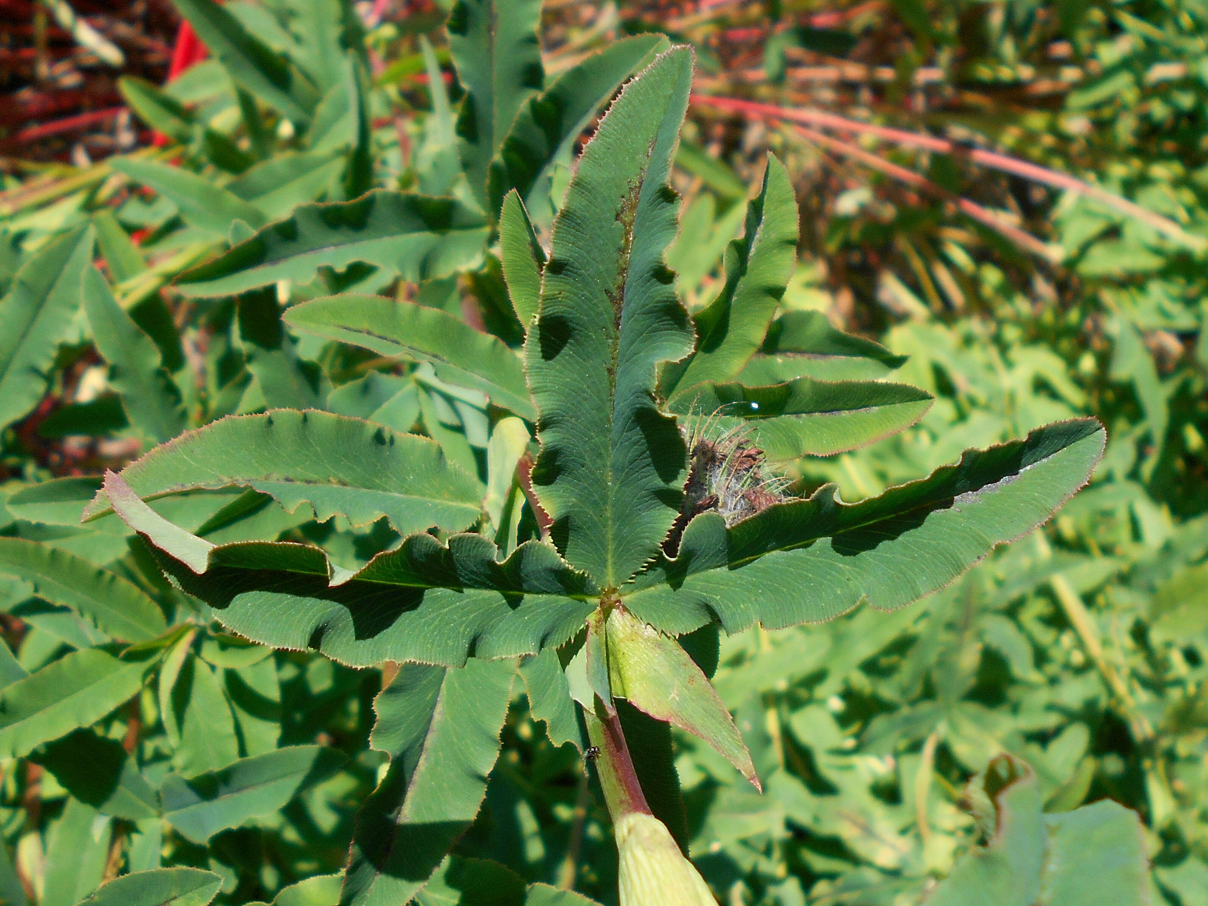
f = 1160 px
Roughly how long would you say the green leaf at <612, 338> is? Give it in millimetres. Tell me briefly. Judging from the image, the green leaf at <612, 338> is about 52 mm long.
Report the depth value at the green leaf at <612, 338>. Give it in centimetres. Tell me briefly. In this image, the depth of the green leaf at <612, 338> is roughly 12 cm.
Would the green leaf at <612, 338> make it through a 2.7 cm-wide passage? yep
